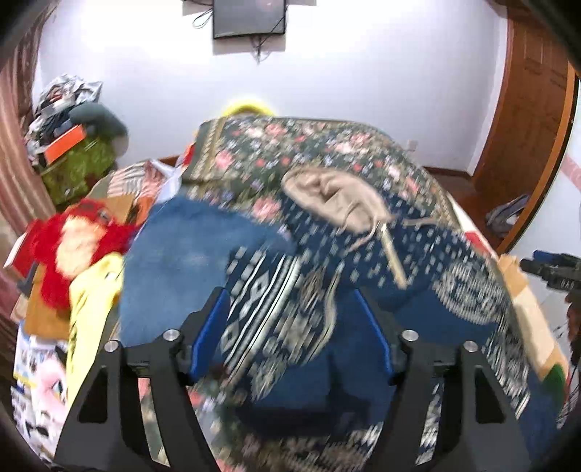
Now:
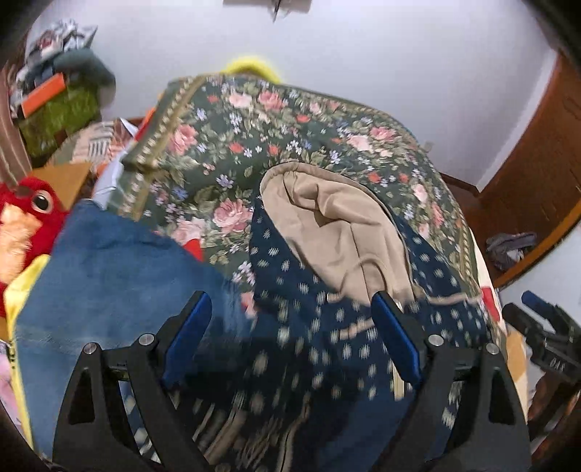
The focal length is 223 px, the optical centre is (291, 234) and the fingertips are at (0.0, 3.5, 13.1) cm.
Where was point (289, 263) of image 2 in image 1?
[309, 218]
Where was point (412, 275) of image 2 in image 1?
[388, 211]
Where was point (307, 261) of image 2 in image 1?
[320, 216]
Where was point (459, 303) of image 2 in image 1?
[432, 225]
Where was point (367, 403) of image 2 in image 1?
[377, 289]
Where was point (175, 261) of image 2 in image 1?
[242, 219]
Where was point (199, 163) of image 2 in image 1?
[237, 176]
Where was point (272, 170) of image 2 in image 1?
[287, 174]
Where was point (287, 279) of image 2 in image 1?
[310, 226]
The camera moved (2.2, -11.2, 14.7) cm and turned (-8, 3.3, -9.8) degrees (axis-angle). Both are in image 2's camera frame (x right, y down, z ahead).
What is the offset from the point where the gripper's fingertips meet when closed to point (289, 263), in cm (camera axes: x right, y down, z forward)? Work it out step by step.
Match in image 1: (309, 218)
Lens distortion: small
With the camera's turn undone = (309, 218) rotated by (8, -3.3, 9.8) degrees = (302, 189)
Shift in y = 189 - 263 = -74 px
Pixels from centre = 189 - 234 = -45 px
Depth = (focal length * move down - pixels from centre * move ahead) / shift = (223 * (-11.2) - (-45) * 14.7) / (-74) = (-2497.6 - (-661.5)) / (-74) = -1836.1 / (-74) = 24.8 cm
Right of the camera = (x - centre x) * depth / focal length = (289 - 291) * 24.8 / 223 = -0.2 cm
Down from the camera = (y - centre y) * depth / focal length = (263 - 234) * 24.8 / 223 = 3.2 cm
From the fingertips = (right, down, depth) - fingertips = (-0.2, 3.2, 24.8) - (0.0, 3.5, 13.1) = (-0.2, -0.3, 11.7) cm
Between the fingers? no
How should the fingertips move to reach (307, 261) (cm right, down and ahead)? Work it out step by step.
Match in image 1: (320, 216)
Lens distortion: small
With the camera's turn undone = (320, 216) rotated by (8, -3.3, 9.8) degrees = (313, 189)
Shift in y = 189 - 261 = -72 px
Pixels from centre = 189 - 234 = -45 px
Depth = (focal length * move down - pixels from centre * move ahead) / shift = (223 * (-11.2) - (-45) * 14.7) / (-72) = (-2497.6 - (-661.5)) / (-72) = -1836.1 / (-72) = 25.5 cm
Right of the camera = (x - centre x) * depth / focal length = (307 - 291) * 25.5 / 223 = 1.8 cm
Down from the camera = (y - centre y) * depth / focal length = (261 - 234) * 25.5 / 223 = 3.1 cm
From the fingertips = (right, down, depth) - fingertips = (1.8, 3.1, 25.5) - (0.0, 3.5, 13.1) = (1.8, -0.4, 12.4) cm
Between the fingers? no
